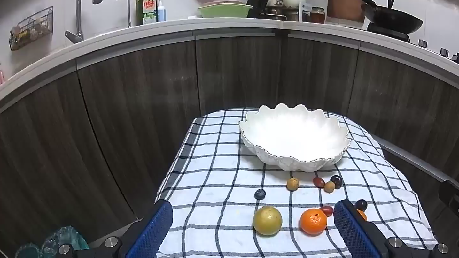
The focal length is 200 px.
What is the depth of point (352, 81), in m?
0.665
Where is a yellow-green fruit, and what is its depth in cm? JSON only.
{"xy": [267, 220], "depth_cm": 28.6}
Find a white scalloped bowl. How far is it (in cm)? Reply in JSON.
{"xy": [295, 135], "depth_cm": 56.5}
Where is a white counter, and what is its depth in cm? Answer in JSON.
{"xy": [223, 24], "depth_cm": 59.2}
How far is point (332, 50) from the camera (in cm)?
67.2
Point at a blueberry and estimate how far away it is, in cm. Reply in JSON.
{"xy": [260, 194], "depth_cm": 36.7}
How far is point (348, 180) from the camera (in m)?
0.409
